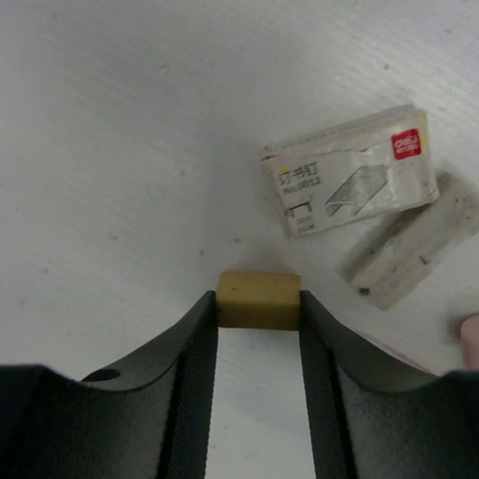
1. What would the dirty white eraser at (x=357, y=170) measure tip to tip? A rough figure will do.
The actual length of the dirty white eraser at (x=357, y=170) is close to 2 inches.
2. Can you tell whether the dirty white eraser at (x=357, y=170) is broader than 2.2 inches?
No.
